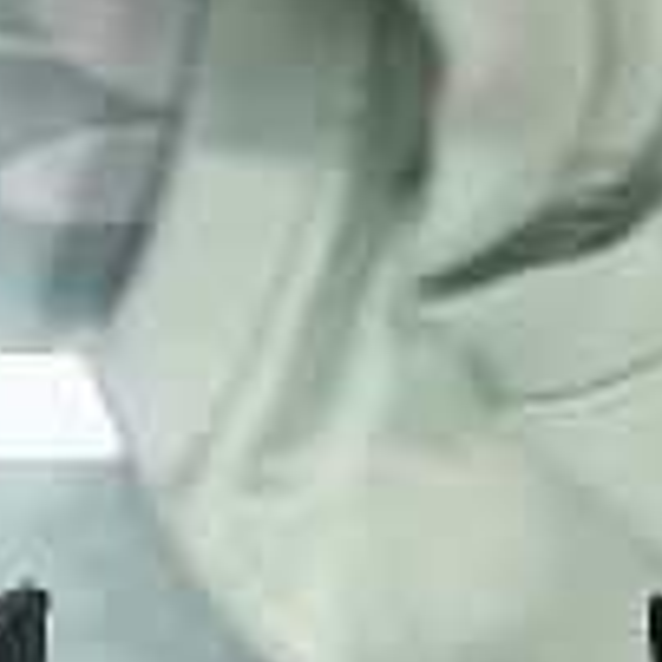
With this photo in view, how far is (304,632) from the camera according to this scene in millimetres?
248

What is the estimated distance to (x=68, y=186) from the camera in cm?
18.7

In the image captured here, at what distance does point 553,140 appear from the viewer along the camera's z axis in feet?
0.71

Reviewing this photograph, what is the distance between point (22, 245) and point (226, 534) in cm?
6.0

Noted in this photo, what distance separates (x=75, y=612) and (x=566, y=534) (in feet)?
0.30

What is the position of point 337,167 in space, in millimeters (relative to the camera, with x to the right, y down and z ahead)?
(1, -21, 204)

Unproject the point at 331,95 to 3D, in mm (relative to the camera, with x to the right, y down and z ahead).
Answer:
(0, -29, 197)

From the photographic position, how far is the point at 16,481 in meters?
0.21

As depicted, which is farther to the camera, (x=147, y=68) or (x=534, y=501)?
(x=534, y=501)

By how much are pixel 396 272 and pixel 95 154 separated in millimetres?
51

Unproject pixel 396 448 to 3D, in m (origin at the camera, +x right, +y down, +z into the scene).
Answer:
(0.010, 0.018, 0.240)

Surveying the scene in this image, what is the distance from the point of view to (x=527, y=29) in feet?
0.66

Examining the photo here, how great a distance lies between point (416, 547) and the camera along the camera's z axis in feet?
0.84

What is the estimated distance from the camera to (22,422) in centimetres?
20.2

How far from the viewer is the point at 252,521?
229mm

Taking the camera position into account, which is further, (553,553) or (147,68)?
(553,553)

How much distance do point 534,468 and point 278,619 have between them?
50 millimetres

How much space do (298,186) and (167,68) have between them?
0.03 metres

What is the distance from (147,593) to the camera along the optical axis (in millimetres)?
231
